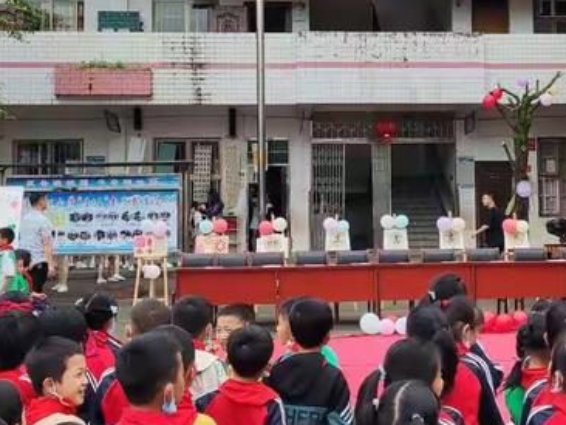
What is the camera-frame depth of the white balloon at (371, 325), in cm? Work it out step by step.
Edge pixels: (370, 312), (370, 335)
Physical size across the line of sight ≈ 25.9 cm
Size in the image = 335 − 312 = 23 px
Focal length ≈ 870 px
Depth = focal length × physical size ÷ size in the image = 870 × 25.9 ÷ 23 = 979.7 cm
